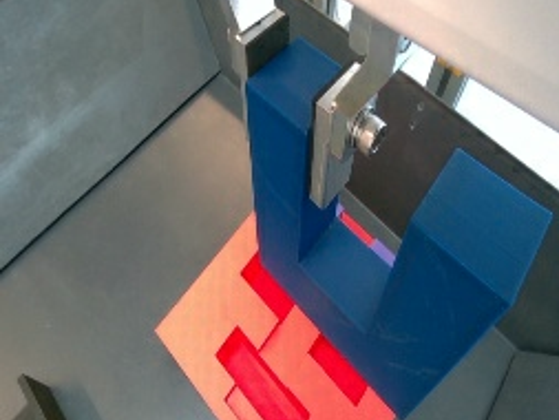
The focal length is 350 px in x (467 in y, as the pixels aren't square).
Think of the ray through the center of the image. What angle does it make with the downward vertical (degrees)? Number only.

33

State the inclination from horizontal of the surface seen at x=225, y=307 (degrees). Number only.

0

